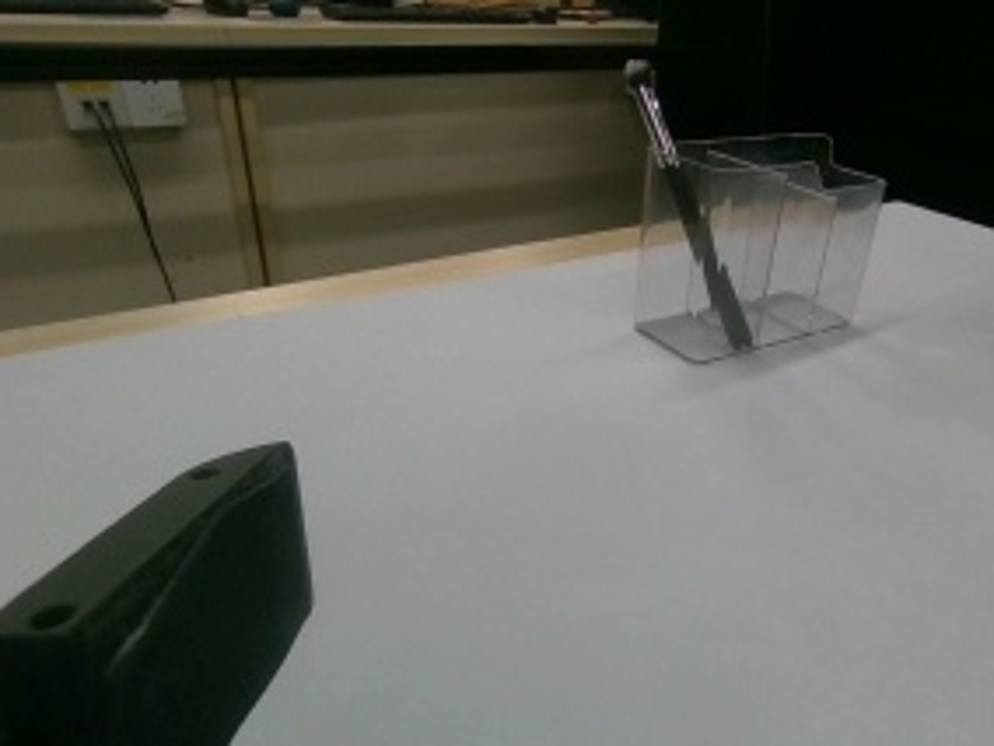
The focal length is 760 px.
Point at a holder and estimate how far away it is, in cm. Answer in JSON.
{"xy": [757, 246], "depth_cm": 38.1}
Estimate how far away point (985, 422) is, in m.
0.36
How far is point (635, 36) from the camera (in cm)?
130.5
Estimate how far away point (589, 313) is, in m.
0.45
